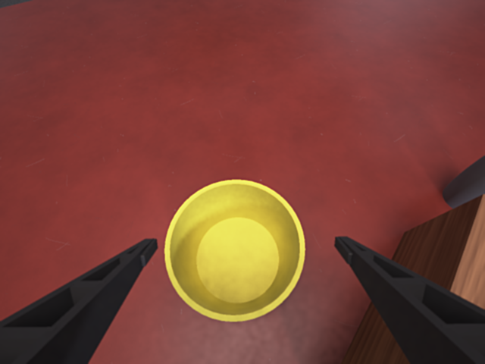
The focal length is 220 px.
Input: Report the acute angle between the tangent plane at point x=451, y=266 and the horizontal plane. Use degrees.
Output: 90
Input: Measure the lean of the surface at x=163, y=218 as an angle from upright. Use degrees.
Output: 90
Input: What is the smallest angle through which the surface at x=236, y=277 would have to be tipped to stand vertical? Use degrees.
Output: 90
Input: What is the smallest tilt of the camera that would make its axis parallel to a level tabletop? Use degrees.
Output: 61
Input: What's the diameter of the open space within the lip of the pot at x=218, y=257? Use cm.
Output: 10.4
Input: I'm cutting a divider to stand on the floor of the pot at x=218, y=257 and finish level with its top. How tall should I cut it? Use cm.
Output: 6.5
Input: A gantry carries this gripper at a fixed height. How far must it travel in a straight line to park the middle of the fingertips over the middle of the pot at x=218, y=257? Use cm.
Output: 1.8
